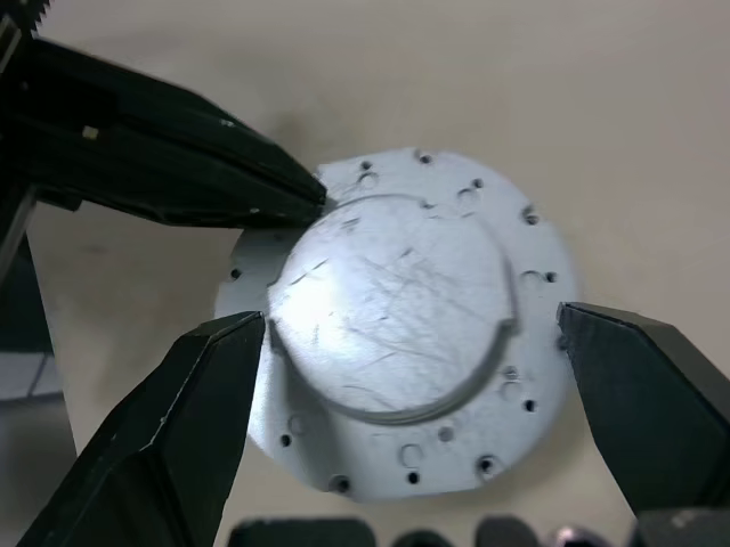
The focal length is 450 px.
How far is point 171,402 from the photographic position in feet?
0.205

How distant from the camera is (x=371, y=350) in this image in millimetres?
101

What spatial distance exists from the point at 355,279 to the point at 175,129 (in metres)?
0.053

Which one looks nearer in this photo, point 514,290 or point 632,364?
point 632,364

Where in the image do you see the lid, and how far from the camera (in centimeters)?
[398, 342], 10.1 centimeters

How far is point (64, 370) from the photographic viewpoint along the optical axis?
0.157m

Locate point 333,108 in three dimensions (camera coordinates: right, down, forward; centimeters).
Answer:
(-1.0, -6.4, 17.5)

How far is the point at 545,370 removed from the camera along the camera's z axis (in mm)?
98

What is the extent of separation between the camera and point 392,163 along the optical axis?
12.1 centimetres

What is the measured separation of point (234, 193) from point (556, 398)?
0.085m

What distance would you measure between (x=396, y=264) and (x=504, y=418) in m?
0.042

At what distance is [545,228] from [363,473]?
0.072 metres

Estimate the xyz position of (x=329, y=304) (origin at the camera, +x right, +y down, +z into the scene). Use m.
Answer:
(-0.007, 0.008, 0.106)

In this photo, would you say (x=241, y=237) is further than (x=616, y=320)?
Yes

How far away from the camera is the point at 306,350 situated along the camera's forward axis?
0.104 metres

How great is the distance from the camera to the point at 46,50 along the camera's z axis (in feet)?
0.321

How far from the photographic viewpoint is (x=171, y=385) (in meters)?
0.065

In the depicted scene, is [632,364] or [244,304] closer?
[632,364]
